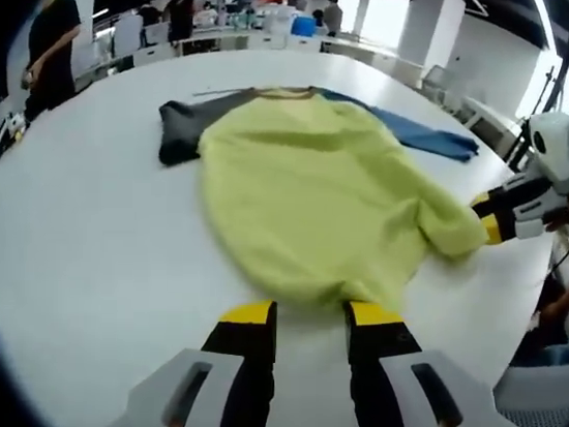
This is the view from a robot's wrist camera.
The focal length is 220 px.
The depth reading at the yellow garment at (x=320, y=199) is 20.5 centimetres.
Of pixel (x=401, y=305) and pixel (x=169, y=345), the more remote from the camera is pixel (x=401, y=305).
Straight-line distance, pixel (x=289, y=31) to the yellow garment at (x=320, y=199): 243.9 centimetres.
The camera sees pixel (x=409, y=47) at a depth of 256.6 centimetres.
